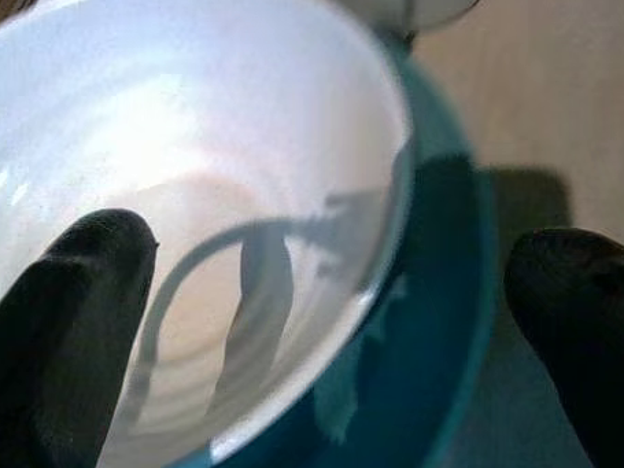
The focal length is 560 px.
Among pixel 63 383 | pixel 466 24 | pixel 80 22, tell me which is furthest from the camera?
pixel 466 24

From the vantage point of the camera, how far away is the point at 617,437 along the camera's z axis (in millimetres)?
76

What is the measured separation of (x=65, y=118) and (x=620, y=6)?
8.25 inches

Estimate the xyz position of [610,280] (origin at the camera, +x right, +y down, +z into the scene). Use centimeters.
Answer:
(4.1, 0.6, 7.7)

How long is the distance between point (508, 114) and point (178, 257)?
0.124m

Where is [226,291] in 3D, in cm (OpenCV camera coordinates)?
(-2.5, 1.7, 16.4)

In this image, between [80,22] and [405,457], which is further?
[80,22]

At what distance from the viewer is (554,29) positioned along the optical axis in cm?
21.4

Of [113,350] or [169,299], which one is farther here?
[169,299]

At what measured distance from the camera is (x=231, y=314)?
0.161 meters

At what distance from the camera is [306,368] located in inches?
4.07

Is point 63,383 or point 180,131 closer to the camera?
point 63,383

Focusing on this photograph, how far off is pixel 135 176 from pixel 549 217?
134 millimetres

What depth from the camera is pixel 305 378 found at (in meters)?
0.102

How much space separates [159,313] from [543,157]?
133 millimetres

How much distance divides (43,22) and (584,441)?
167 millimetres

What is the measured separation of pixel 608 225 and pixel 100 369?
5.92 inches

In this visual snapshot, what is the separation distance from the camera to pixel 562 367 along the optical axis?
88 millimetres

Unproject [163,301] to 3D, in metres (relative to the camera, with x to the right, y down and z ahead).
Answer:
(-0.045, 0.020, 0.167)

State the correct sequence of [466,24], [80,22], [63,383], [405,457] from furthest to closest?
[466,24]
[80,22]
[405,457]
[63,383]

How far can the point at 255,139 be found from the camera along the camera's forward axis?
0.575 feet

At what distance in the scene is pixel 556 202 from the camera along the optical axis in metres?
0.175

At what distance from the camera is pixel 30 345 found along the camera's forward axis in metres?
0.064
